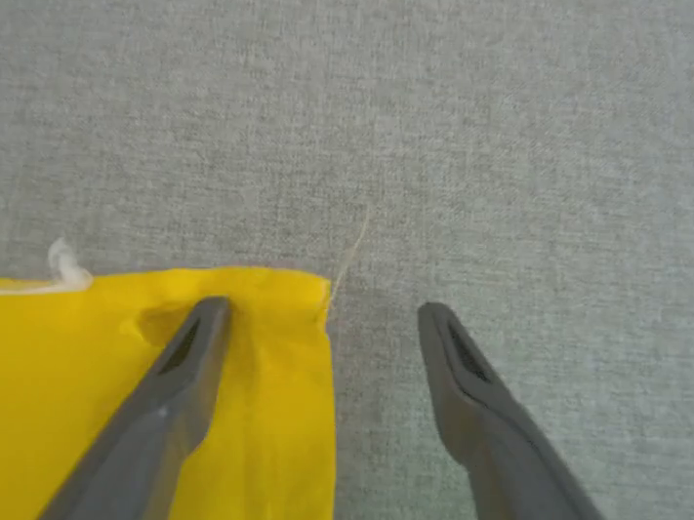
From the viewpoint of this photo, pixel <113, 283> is 11 centimetres away.
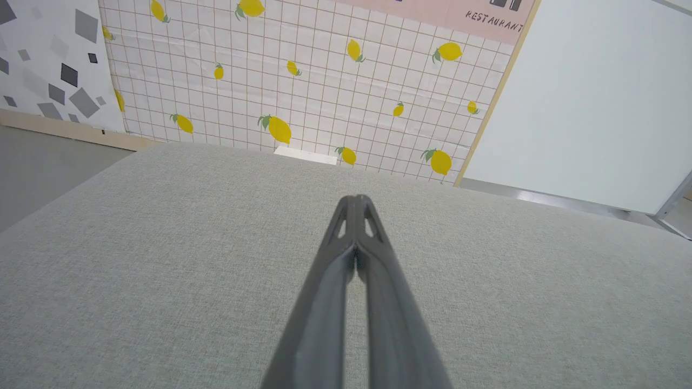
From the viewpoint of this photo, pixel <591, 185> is 116 centimetres away.
